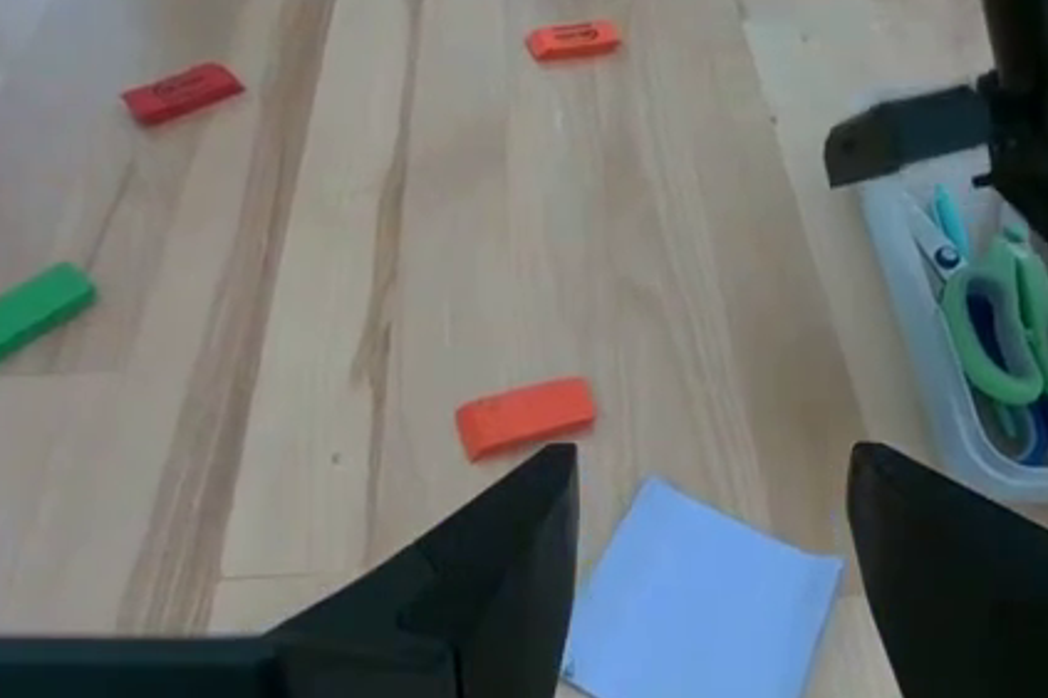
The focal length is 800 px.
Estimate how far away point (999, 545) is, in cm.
7.4
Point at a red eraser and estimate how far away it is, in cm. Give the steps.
Location: (162, 100)
Edge pixels: (132, 111), (233, 75)
Size in the image = √((233 - 132)² + (111 - 75)²) = 107 px
Real size ≈ 4.7 cm
Depth = focal length × real size / size in the image = 800 × 4.7 / 107 = 35.1 cm
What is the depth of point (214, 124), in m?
0.37
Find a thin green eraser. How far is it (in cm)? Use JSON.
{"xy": [40, 305], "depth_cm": 29.7}
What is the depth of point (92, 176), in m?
0.34
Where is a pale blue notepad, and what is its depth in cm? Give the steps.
Location: (707, 600)
Edge pixels: (591, 579), (805, 676)
Size in the image = √((805 - 591)² + (676 - 579)²) = 235 px
Real size ≈ 7.5 cm
Depth = focal length × real size / size in the image = 800 × 7.5 / 235 = 25.5 cm
